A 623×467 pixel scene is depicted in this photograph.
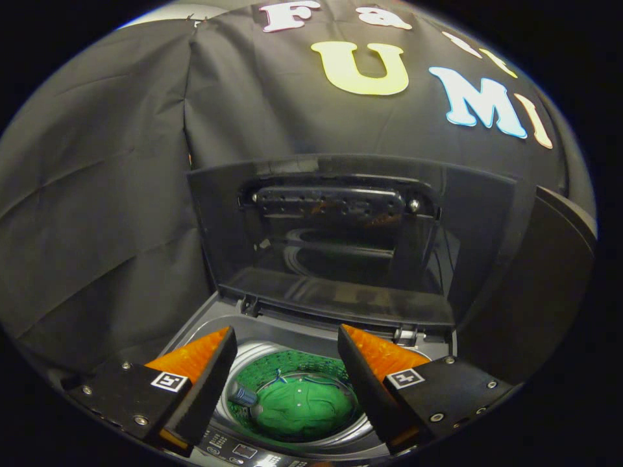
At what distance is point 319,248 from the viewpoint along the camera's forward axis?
0.231 metres

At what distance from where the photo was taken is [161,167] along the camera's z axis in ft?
1.681

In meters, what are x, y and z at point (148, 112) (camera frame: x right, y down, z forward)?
(-0.500, -0.460, 0.411)

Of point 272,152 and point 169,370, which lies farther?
point 272,152

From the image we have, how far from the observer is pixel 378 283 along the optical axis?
9.28 inches

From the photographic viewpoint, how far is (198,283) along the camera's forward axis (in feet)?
2.278

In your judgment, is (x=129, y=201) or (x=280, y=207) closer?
(x=280, y=207)

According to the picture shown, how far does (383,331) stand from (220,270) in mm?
254

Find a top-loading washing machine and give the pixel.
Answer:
(233, 323)

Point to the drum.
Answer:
(290, 370)

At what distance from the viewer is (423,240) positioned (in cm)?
18.8

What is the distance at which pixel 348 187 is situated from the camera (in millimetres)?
180

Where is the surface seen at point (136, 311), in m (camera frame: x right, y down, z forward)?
(-0.577, 0.295, 0.483)

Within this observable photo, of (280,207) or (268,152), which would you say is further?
(268,152)

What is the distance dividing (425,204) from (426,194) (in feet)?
0.036

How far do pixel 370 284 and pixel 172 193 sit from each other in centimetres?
64.5

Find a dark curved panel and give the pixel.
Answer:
(531, 292)

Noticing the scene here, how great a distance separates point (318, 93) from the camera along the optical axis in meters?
0.531

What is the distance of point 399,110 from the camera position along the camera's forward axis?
521mm

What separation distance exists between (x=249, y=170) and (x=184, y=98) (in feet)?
2.200
